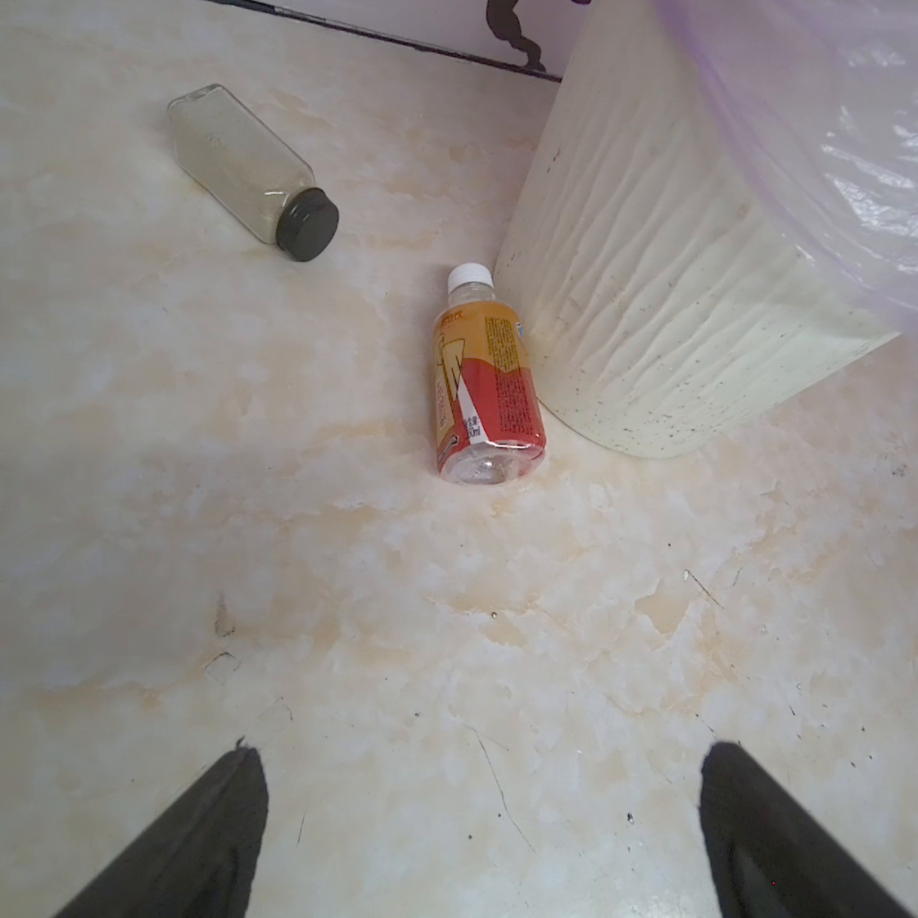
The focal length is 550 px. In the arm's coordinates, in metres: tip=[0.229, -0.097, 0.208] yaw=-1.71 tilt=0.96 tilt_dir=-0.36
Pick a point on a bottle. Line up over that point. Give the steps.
Bottle: at (237, 158)
Where the gripper would land: (352, 772)
Gap right in the picture: about -0.104 m
Gap up in the picture: about 0.309 m
Picture right, in the arm's axes = (cos(yaw), sin(yaw)) = (cos(-1.71), sin(-1.71)) = (-0.139, -0.990)
Picture up, in the arm's axes = (-sin(yaw), cos(yaw)) = (0.990, -0.139)
Move = gap right * picture right + gap up * picture up = -0.104 * (-0.139, -0.990) + 0.309 * (0.990, -0.139) = (0.320, 0.060) m
Goal = tip + move = (0.229, -0.097) + (0.320, 0.060) = (0.549, -0.037) m
Length of the move = sqrt(0.320^2 + 0.060^2) = 0.326 m
Lined up before the move (within 0.02 m)? 0.326 >= 0.02, so no
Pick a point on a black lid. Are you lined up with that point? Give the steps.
Black lid: at (308, 223)
Where the gripper would land: (352, 772)
Gap right in the picture: about -0.059 m
Gap up in the picture: about 0.283 m
Picture right, in the arm's axes = (cos(yaw), sin(yaw)) = (cos(-1.71), sin(-1.71)) = (-0.139, -0.990)
Picture up, in the arm's axes = (-sin(yaw), cos(yaw)) = (0.990, -0.139)
Move = gap right * picture right + gap up * picture up = -0.059 * (-0.139, -0.990) + 0.283 * (0.990, -0.139) = (0.288, 0.019) m
Goal = tip + move = (0.229, -0.097) + (0.288, 0.019) = (0.517, -0.078) m
Length of the move = sqrt(0.288^2 + 0.019^2) = 0.289 m
Lined up (within 0.02 m)? 0.289 >= 0.02, so no
